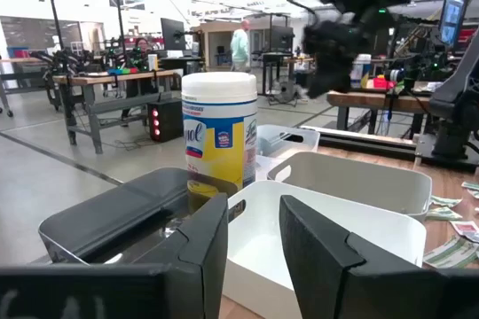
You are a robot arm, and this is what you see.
The lateral move that lines the hand up with the white tray seen at (258, 286) is 14 mm right.
In the gripper's forward direction, the gap from the tips to the white tray seen at (258, 286) measures 112 mm.
